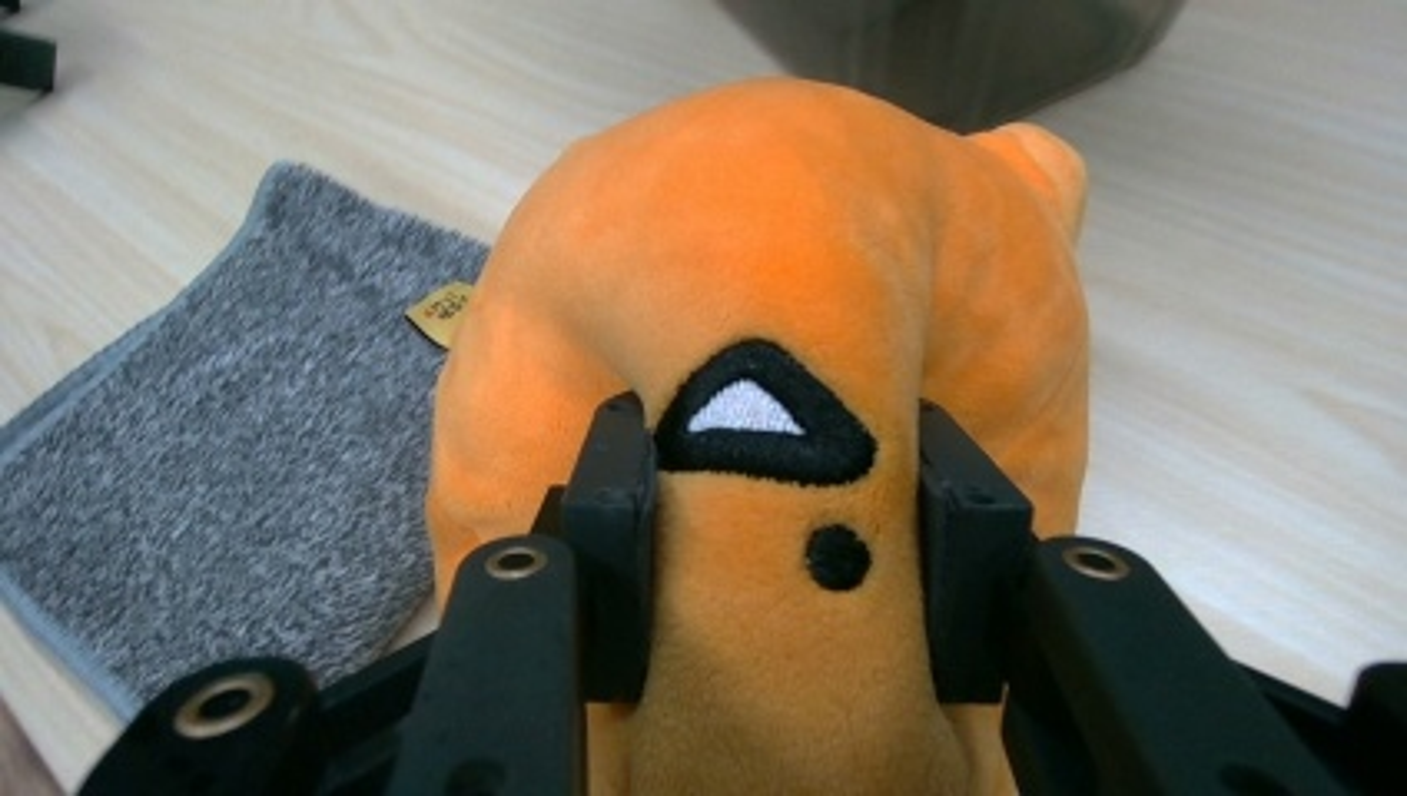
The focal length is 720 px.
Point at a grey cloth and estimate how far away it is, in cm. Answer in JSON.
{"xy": [217, 459], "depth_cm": 19.8}
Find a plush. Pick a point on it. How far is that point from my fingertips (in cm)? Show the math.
Where the fingertips would meet: pixel (759, 439), depth ≈ 11.2 cm
Plush: pixel (784, 257), depth ≈ 8.0 cm
Forward = object depth - fingertip depth = 8.0 - 11.2 = -3.2 cm
Right of the fingertips ≈ 0.0 cm
Down from the fingertips ≈ -2.2 cm
Straight-line distance = sqrt(forward^2 + right^2 + down^2) = sqrt((-3.2)^2 + 0.0^2 + (-2.2)^2) = 3.9 cm
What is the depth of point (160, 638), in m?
0.176
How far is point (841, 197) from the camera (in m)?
0.085
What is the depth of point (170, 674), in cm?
17.2
